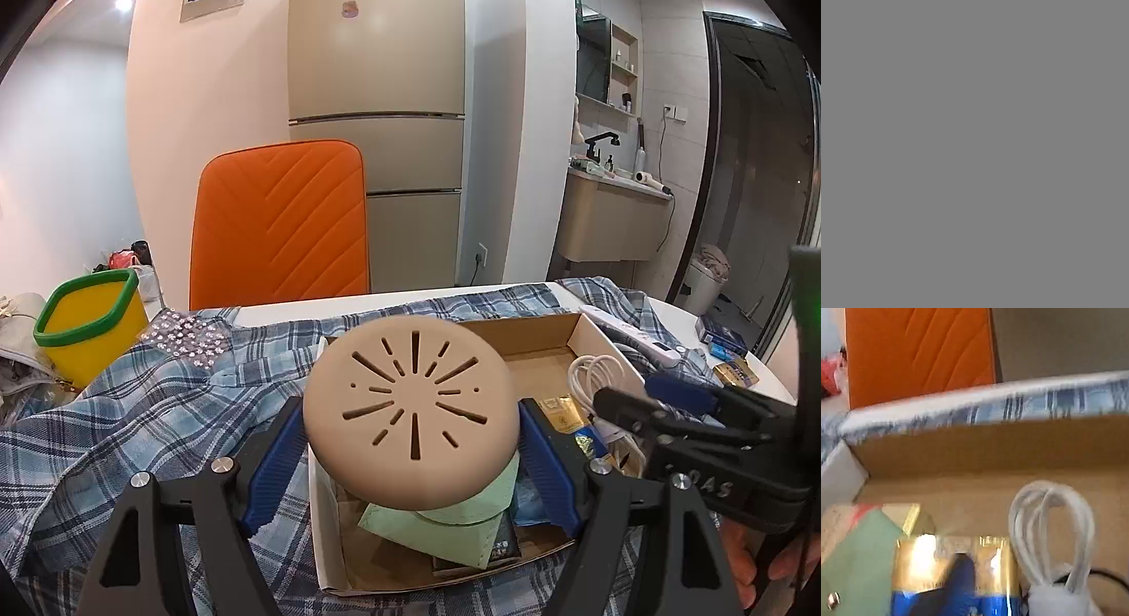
- Along the viewing direction, how far away is the green pouch located at x=850, y=587?
- 0.173 metres.
- Along the viewing direction, how far away is the spot at pixel x=1050, y=453?
- 0.223 metres.
- Is the spot at pixel x=911, y=444 less than 0.46 metres from the camera?
- Yes.
- Measure the straight-line distance from the green pouch located at x=850, y=587 to the spot at pixel x=899, y=312.
- 0.497 metres.
- How far from the camera would you say the spot at pixel x=1104, y=593 is?
- 0.155 metres.
- please estimate depth for the spot at pixel x=914, y=453
- 0.262 metres.
